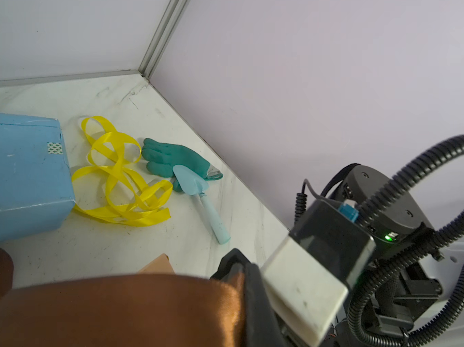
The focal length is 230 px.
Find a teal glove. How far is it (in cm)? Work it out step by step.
Location: (165, 155)
Edge pixels: (141, 154), (218, 171)
Apparent span = √((218 - 141)² + (171 - 154)²) = 79 px
Actual span ≈ 19.2 cm
Distance = focal length · actual span / apparent span = 230 · 19.2 / 79 = 55.9 cm
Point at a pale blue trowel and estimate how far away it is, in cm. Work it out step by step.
Location: (193, 185)
Edge pixels: (179, 164), (230, 237)
Apparent span = √((230 - 179)² + (237 - 164)²) = 89 px
Actual span ≈ 19.3 cm
Distance = focal length · actual span / apparent span = 230 · 19.3 / 89 = 49.9 cm
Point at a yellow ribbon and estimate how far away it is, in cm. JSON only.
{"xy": [154, 214], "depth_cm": 41.6}
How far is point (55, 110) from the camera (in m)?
0.431
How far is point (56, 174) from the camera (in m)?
0.292
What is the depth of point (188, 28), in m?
0.646
